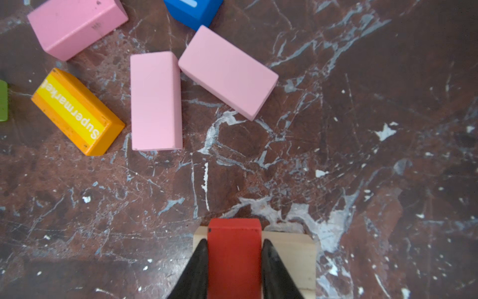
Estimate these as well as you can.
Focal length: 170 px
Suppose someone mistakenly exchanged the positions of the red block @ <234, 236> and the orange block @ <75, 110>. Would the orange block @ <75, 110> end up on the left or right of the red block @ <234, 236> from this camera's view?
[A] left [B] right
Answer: B
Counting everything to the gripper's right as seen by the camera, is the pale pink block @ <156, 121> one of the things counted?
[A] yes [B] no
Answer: B
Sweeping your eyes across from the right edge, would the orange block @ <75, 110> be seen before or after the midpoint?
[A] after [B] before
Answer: A
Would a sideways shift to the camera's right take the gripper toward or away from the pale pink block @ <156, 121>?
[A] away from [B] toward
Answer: A
